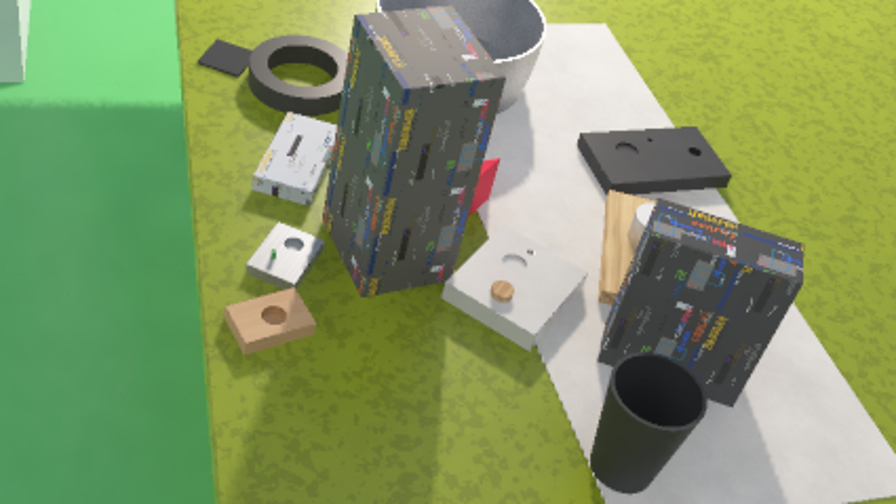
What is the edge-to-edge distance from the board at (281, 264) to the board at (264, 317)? 6 millimetres
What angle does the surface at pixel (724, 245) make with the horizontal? 1°
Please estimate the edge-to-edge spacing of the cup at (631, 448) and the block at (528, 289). 100 millimetres
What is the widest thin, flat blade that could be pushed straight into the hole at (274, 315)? 22 millimetres
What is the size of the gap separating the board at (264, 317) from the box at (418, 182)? 57 millimetres
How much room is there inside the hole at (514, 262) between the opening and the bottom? 3 millimetres
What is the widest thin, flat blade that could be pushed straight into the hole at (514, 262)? 23 millimetres
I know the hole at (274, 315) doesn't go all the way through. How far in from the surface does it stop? 11 millimetres
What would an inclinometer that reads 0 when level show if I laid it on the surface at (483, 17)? 82°
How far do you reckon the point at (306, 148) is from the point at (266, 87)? 99 millimetres
